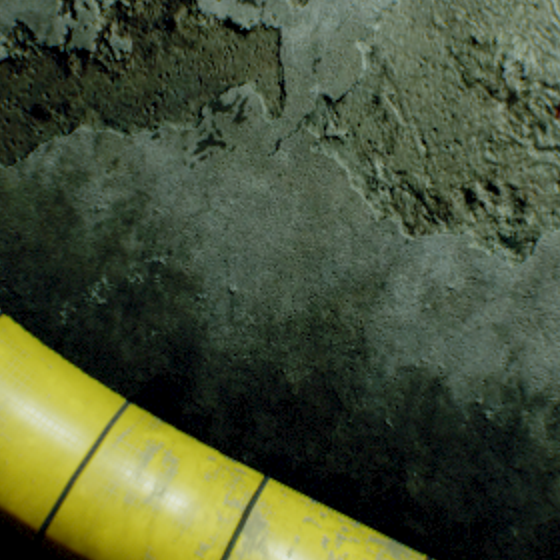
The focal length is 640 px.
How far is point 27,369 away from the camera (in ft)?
5.51

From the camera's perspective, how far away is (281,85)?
1935mm

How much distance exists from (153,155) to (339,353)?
0.85m

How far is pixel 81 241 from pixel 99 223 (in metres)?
0.09

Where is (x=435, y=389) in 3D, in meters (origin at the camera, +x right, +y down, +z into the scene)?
(0.45, 0.31, 1.85)

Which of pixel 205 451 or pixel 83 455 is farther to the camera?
pixel 205 451

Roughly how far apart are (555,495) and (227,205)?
1.24 meters

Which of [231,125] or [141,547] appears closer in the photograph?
[141,547]

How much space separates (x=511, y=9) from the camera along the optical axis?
1.73 meters

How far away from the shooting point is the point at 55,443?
163 cm

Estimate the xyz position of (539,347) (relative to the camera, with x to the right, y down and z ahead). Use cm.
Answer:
(71, 18, 174)

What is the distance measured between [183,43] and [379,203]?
79cm

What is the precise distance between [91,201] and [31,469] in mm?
855

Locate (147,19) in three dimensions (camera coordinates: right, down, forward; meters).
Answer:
(-0.42, -0.82, 1.98)

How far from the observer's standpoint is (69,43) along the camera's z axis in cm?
200

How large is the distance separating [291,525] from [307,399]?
427 mm

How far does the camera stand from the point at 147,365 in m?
2.10

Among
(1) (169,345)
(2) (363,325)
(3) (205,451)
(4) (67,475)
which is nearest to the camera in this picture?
(4) (67,475)

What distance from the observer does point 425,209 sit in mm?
1843

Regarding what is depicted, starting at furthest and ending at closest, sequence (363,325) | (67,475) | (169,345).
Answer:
(169,345) > (363,325) > (67,475)

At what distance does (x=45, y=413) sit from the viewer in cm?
165

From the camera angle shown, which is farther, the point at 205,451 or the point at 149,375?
the point at 149,375

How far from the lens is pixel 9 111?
2.04 meters
